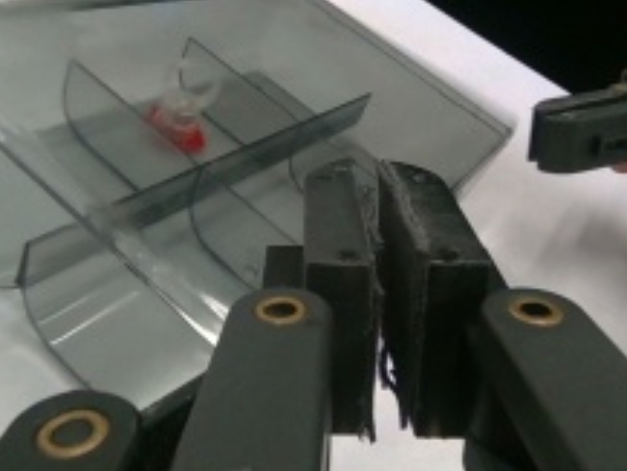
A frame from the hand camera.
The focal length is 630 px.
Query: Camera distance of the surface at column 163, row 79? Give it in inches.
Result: 9.8 inches
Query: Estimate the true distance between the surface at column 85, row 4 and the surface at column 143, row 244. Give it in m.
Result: 0.106 meters
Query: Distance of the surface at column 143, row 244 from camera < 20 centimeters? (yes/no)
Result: yes
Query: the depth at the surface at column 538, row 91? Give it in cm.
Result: 48.7 centimeters
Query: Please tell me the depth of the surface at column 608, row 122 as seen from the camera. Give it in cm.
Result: 24.1 centimeters
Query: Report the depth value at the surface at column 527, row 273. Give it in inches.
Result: 11.0 inches
